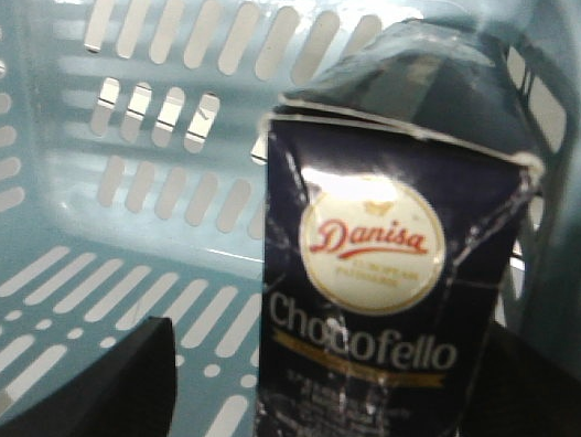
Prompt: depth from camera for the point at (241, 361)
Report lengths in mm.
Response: 246 mm

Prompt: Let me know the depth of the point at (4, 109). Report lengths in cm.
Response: 27.7 cm

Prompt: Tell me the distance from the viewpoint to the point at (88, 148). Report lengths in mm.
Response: 289 mm

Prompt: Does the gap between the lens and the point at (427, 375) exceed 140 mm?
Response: nope

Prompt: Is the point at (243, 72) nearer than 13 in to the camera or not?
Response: yep

